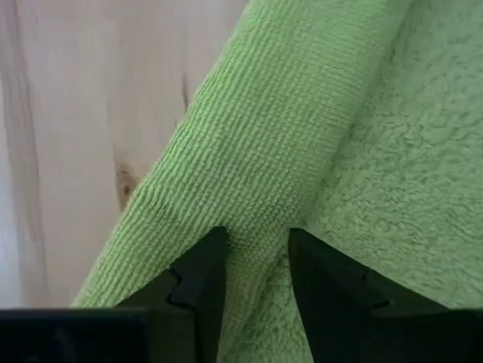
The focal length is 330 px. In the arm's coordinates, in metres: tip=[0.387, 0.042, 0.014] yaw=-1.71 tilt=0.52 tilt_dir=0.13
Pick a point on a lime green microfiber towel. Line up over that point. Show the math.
Lime green microfiber towel: at (360, 135)
Where the gripper would land: (258, 241)
Gap right in the picture: about 0.035 m
Gap up in the picture: about 0.035 m
Picture right, in the arm's axes = (cos(yaw), sin(yaw)) = (cos(-1.71), sin(-1.71)) = (-0.139, -0.990)
Picture up, in the arm's axes = (-sin(yaw), cos(yaw)) = (0.990, -0.139)
Move = gap right * picture right + gap up * picture up = 0.035 * (-0.139, -0.990) + 0.035 * (0.990, -0.139) = (0.030, -0.040) m
Target = tip + move = (0.387, 0.042) + (0.030, -0.040) = (0.417, 0.002) m
Distance to move = sqrt(0.030^2 + (-0.040)^2) = 0.050 m
Lined up before the move (within 0.02 m)? 0.050 >= 0.02, so no
